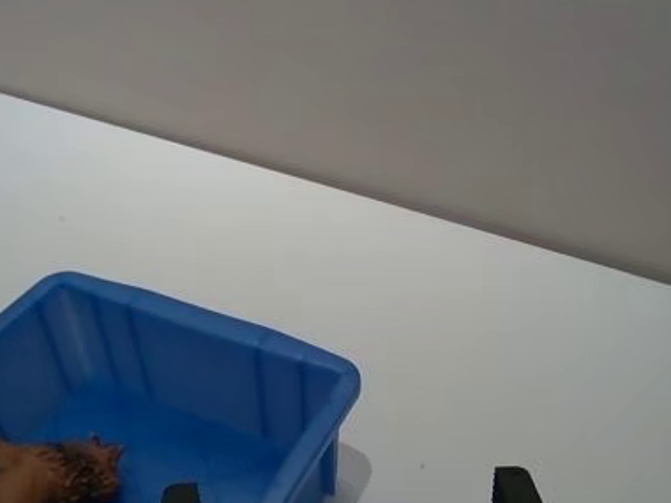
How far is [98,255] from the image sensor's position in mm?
495

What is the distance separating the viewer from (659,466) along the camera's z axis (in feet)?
1.15

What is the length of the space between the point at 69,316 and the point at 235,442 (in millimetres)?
110

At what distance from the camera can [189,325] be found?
13.05 inches

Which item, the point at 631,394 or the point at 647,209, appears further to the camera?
the point at 647,209

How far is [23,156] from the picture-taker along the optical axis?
1.989 feet

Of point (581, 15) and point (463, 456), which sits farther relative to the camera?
point (581, 15)

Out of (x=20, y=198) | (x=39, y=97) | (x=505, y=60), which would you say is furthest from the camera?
(x=39, y=97)

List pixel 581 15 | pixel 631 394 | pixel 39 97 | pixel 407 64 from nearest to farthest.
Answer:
pixel 631 394 → pixel 581 15 → pixel 407 64 → pixel 39 97

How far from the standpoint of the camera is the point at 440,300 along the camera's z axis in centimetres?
45.1

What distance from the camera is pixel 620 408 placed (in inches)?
14.91

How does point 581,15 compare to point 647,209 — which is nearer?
point 581,15

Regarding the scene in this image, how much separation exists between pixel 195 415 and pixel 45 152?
348 millimetres

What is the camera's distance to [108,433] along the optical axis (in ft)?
1.18

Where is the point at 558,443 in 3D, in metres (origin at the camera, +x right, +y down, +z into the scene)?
(0.118, 0.102, 0.360)

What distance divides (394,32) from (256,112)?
143 millimetres

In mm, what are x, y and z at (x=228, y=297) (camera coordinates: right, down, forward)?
(-70, 31, 457)

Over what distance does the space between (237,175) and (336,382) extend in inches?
12.09

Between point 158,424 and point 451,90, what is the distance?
29.2 centimetres

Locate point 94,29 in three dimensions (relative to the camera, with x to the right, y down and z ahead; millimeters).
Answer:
(-209, -192, 619)

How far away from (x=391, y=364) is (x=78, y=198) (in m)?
0.30

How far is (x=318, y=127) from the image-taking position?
0.55 m

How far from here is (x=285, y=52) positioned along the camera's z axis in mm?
536
